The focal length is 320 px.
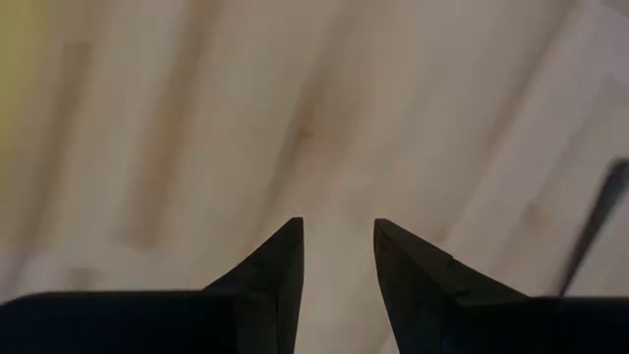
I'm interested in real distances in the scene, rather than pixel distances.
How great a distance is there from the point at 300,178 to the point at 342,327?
0.134 metres

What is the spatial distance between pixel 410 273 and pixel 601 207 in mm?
262

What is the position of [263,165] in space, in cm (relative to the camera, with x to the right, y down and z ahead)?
(-3.8, -1.0, 22.7)

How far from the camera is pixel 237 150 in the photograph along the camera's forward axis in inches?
8.79

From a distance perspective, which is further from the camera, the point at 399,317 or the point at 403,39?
the point at 403,39

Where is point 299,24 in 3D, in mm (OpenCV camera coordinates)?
(-11, -100, 204)

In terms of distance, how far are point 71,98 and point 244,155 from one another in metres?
0.119

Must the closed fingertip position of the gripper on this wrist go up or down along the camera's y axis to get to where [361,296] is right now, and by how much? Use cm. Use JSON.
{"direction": "down", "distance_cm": 7.5}

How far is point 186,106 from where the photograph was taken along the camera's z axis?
21.4cm

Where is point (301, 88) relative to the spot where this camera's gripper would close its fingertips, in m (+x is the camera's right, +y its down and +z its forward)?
(-0.021, -0.081, 0.105)

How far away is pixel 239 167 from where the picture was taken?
226 millimetres

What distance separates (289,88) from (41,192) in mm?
192

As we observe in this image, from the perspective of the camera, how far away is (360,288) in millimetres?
256

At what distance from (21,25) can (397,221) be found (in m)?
0.281

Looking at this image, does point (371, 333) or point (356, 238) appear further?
point (371, 333)

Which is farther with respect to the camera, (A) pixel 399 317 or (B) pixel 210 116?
(B) pixel 210 116

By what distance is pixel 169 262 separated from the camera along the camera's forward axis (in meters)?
0.243

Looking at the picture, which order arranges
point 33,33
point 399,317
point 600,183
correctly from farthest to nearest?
point 600,183 > point 33,33 > point 399,317

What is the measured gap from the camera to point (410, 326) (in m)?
0.078

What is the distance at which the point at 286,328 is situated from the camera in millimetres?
75

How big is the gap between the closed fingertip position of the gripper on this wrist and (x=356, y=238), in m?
0.139

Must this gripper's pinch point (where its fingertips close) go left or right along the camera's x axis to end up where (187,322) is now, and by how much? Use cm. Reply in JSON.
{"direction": "left", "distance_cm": 2.5}

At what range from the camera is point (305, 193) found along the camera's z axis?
23.3 centimetres

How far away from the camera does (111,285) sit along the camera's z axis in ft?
0.806

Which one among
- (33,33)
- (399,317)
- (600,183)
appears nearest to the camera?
(399,317)

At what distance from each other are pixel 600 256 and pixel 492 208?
107mm

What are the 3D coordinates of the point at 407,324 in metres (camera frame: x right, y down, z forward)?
(0.023, 0.036, 0.080)
